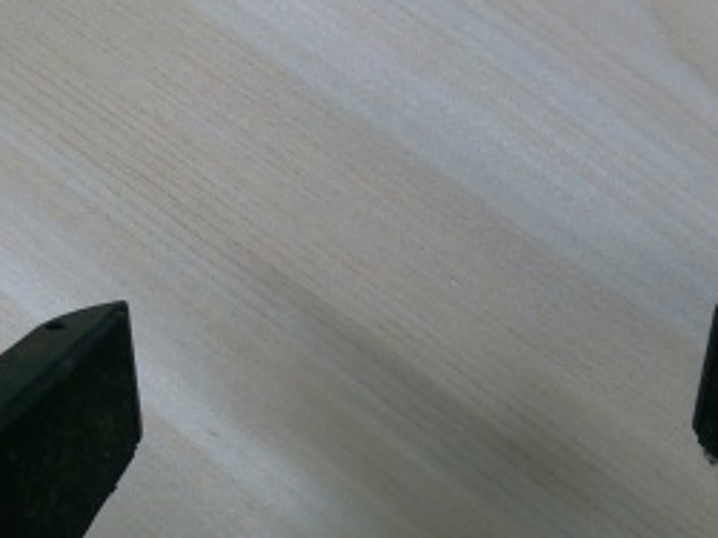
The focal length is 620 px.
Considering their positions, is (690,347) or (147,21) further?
(147,21)

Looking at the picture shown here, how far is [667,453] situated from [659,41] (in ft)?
0.30

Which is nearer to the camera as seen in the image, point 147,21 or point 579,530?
point 579,530

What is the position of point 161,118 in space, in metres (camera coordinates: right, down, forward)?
(-0.046, -0.035, 0.148)

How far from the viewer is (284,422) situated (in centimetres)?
13.5

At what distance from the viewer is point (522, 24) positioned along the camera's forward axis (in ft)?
0.47

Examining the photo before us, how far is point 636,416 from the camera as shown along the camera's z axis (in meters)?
0.13

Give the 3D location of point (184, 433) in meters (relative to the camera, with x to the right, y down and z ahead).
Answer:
(-0.038, 0.036, 0.136)

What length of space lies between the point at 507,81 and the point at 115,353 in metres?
0.10

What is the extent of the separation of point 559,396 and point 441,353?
2.6 centimetres

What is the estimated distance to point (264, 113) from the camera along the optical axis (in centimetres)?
14.6

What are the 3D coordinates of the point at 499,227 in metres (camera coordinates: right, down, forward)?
(0.031, -0.009, 0.137)

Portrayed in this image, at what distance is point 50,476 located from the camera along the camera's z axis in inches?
2.67

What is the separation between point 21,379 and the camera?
0.07 m

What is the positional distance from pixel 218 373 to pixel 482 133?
8.0cm

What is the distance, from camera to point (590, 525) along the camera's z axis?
0.13 metres

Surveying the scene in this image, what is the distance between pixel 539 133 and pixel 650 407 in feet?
0.21

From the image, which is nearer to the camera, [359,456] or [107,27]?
[359,456]

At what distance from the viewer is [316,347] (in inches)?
5.38

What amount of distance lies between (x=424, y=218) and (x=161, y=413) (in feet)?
0.24

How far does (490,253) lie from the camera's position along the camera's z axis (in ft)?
0.45
